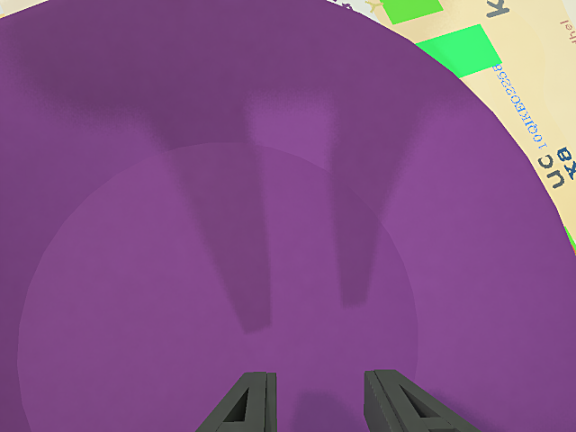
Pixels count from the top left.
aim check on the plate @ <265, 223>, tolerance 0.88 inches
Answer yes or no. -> no
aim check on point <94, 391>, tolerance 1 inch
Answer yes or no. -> no
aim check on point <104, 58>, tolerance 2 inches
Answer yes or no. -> no
